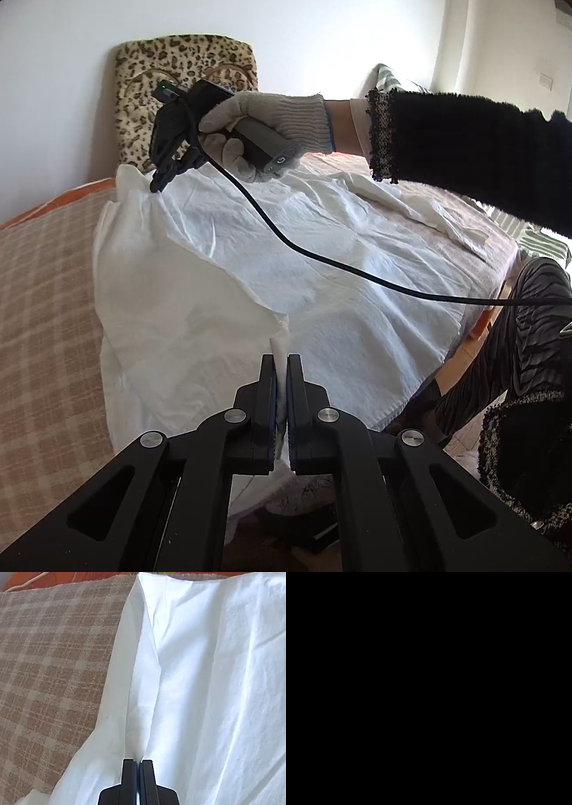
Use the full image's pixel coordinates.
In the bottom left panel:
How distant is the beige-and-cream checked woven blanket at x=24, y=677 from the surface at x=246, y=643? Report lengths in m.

~0.226 m

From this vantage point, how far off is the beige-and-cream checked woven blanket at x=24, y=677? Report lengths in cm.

~26.0 cm

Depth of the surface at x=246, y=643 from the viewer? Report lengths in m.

~0.170 m

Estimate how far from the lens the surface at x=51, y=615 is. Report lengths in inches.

~11.2 in

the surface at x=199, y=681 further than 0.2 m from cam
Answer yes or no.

no

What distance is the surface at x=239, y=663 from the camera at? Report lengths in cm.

~16.7 cm

